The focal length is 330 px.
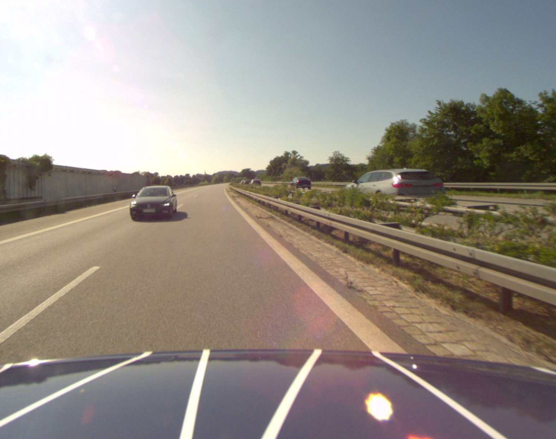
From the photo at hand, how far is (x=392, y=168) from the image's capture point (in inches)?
2214

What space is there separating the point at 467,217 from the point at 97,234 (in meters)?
9.83

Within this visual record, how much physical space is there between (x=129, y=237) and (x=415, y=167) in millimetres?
49269

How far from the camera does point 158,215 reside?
13138mm

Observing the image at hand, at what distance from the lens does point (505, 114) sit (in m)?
44.9

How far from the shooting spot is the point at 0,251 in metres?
7.27

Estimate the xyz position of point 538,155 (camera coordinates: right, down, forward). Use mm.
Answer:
(27056, -7258, 42278)

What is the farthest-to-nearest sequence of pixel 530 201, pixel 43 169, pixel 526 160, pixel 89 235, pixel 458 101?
pixel 458 101 → pixel 526 160 → pixel 43 169 → pixel 89 235 → pixel 530 201

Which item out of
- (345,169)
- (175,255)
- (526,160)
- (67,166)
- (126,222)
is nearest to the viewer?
(175,255)

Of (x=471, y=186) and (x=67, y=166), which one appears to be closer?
(x=471, y=186)

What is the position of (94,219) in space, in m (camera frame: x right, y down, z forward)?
(-8.66, 0.07, 14.09)

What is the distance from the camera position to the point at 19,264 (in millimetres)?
6127

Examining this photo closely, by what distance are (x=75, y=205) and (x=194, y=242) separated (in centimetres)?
1733

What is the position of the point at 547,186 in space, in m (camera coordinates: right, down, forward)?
(5.80, -0.82, 8.86)

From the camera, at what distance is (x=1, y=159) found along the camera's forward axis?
1422cm

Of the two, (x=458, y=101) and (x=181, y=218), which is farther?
(x=458, y=101)

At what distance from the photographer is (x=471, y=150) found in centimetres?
4984

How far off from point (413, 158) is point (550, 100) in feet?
51.2

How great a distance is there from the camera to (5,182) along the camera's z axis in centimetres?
1460

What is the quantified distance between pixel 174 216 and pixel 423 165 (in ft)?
142

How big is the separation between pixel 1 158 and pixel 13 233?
745cm

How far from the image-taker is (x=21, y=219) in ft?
44.3
